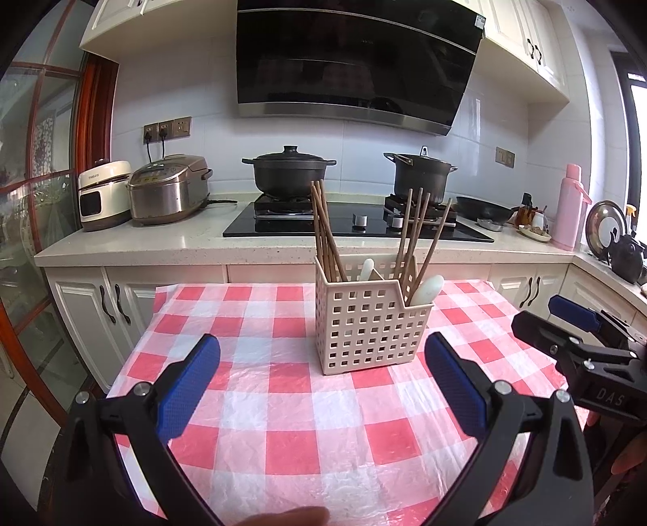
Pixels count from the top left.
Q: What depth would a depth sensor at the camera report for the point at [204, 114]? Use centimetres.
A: 84.7
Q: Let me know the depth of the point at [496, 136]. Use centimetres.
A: 101.4
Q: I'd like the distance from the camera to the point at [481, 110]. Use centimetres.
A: 95.0
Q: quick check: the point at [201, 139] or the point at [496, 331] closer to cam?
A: point at [496, 331]
